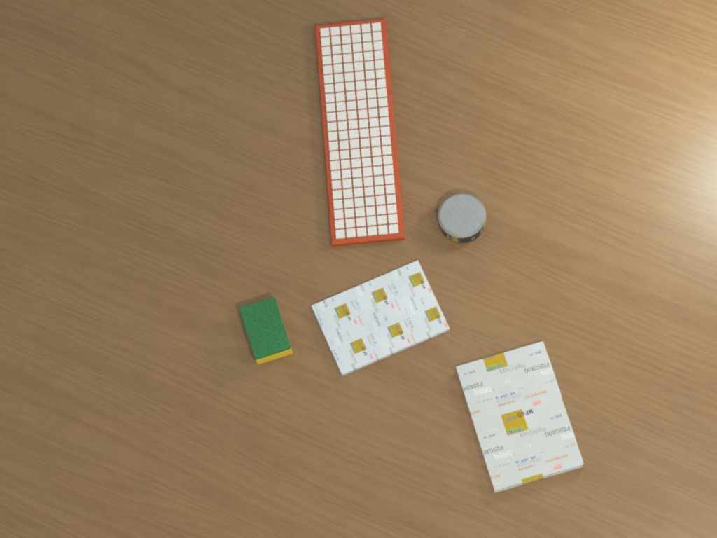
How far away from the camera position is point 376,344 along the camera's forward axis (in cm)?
423.8

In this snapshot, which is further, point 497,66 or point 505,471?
point 497,66

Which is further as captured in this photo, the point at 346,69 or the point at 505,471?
the point at 346,69

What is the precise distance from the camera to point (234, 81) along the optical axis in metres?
4.45

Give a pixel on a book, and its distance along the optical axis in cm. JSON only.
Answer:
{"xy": [519, 417], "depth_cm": 416.7}

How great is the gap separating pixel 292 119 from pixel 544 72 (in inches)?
18.33

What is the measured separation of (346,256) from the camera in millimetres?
4310

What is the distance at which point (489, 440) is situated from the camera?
13.636 ft

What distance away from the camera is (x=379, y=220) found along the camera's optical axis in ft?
14.14

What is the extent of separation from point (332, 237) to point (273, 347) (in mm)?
232

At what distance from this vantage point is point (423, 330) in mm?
4241

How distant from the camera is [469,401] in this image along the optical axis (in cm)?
418.3

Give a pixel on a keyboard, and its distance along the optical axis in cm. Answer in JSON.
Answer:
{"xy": [359, 133], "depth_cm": 437.6}

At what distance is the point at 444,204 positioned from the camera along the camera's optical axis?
4293 mm

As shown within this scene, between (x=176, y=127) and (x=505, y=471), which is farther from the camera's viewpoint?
(x=176, y=127)

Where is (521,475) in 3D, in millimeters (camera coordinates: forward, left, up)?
(4130, -277, -351)

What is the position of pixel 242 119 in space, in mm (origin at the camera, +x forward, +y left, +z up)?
(4419, 211, 272)

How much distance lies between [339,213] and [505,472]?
560mm

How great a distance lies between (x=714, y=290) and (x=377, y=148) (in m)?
0.65
